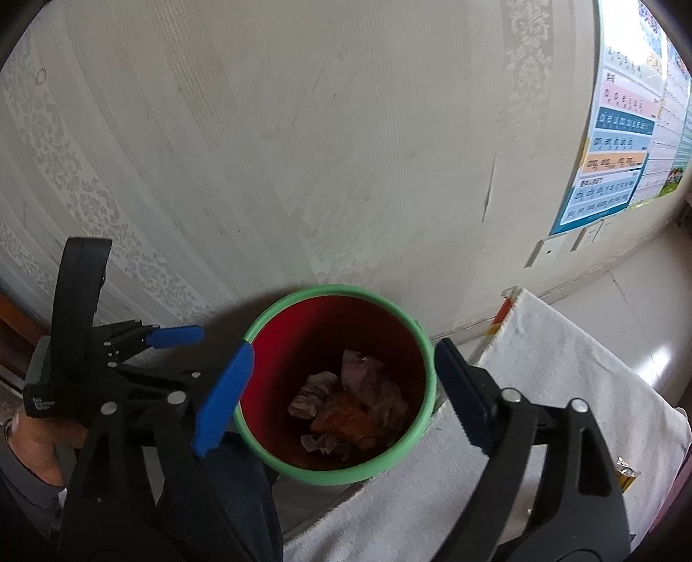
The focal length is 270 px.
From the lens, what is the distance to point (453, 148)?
246 millimetres

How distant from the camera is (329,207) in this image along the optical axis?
0.28 m

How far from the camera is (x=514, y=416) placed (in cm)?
6.2

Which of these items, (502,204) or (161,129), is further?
(502,204)

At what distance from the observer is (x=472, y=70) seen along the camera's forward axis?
175 mm

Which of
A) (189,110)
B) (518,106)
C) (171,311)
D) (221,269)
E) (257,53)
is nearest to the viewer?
(257,53)

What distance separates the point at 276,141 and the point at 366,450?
0.44 metres

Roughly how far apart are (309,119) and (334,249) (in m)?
0.17

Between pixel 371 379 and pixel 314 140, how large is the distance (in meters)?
0.33

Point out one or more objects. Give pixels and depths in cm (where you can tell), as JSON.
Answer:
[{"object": "poster", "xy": [618, 151]}, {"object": "bin", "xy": [331, 385], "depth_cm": 42.4}, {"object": "crumpled wrapper", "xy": [625, 473]}]

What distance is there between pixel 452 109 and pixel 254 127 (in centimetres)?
18.8

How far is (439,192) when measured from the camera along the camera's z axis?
29.3 cm

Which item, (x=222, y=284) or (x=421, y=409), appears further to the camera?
(x=222, y=284)

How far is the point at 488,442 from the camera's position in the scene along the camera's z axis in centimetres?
6.3

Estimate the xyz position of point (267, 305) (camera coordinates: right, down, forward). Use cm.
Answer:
(-12.0, 5.3, 40.2)

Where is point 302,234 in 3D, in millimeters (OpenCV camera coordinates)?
(-49, -44, 306)

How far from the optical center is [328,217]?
0.29 meters

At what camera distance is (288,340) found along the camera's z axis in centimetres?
38.0
